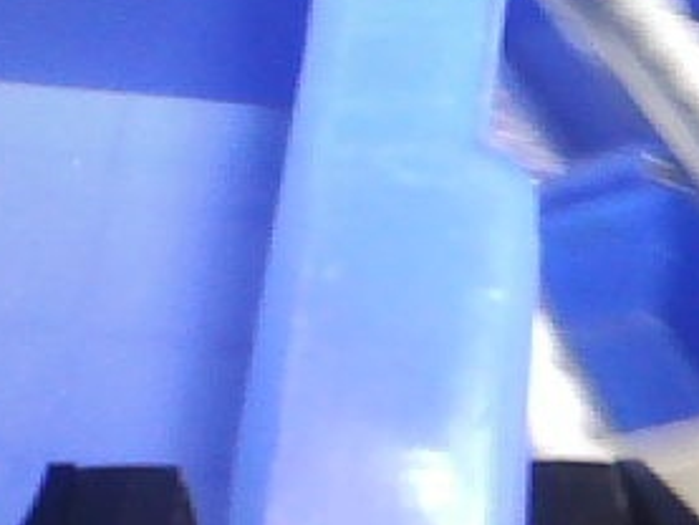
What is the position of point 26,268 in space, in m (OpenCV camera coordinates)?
(-0.076, 0.002, 0.293)

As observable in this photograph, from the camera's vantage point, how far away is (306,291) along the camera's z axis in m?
0.11

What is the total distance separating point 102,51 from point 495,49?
0.18 metres

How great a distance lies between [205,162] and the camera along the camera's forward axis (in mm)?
309

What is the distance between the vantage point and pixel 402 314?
0.367 ft

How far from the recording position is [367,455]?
10.5 centimetres

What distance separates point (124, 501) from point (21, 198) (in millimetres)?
212

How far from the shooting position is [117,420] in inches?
10.06

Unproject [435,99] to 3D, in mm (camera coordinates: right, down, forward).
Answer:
(7, -14, 107)

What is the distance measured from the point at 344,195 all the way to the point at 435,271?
14 millimetres

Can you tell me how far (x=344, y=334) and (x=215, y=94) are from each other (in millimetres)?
204

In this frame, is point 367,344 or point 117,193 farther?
point 117,193

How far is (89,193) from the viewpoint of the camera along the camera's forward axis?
0.30 m

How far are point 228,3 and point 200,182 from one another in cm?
5.2

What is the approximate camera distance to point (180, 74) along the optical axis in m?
0.30

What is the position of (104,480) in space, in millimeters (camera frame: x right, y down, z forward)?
(-20, 18, 106)

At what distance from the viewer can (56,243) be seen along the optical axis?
0.30 meters

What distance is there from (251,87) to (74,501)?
207mm

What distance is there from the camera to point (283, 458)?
0.10 meters
